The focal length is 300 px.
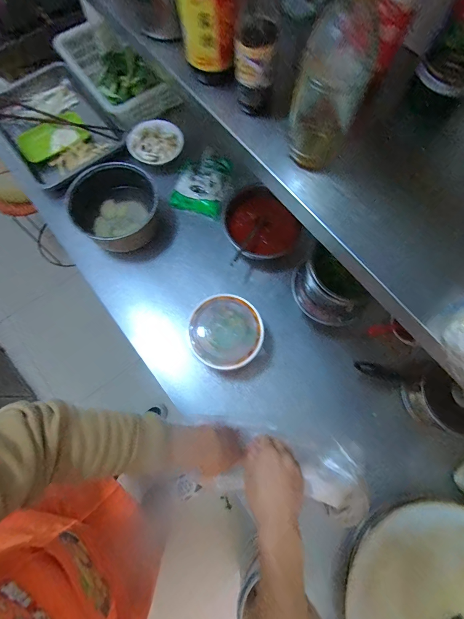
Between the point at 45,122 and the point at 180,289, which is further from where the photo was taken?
the point at 45,122

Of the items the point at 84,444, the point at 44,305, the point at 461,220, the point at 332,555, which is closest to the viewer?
the point at 84,444

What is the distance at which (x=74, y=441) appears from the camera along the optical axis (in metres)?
0.334

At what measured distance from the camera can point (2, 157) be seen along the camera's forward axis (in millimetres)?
926

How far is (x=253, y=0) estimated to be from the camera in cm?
30.0

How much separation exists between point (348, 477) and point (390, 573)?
0.884 ft

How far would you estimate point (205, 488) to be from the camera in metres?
1.259

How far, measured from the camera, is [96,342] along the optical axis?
165.3 centimetres

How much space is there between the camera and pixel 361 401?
677 mm

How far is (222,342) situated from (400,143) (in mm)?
434

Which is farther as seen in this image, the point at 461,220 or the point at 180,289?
the point at 180,289

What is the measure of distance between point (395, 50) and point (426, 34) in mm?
32

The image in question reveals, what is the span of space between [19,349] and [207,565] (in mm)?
1310

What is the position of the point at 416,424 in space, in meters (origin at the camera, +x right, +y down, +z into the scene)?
(0.393, 0.244, 0.637)

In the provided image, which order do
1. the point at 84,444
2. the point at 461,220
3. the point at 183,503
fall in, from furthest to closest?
the point at 183,503 → the point at 461,220 → the point at 84,444

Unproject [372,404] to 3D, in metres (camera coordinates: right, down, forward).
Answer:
(0.314, 0.213, 0.667)

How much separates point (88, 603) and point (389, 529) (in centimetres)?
52.5

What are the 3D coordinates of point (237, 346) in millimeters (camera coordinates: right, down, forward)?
(12, 75, 604)

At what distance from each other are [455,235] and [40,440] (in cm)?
59.7

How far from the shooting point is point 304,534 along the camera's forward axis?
0.583 meters

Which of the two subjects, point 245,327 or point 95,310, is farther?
point 95,310

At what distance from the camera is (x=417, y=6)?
327mm

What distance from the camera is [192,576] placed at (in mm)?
1208
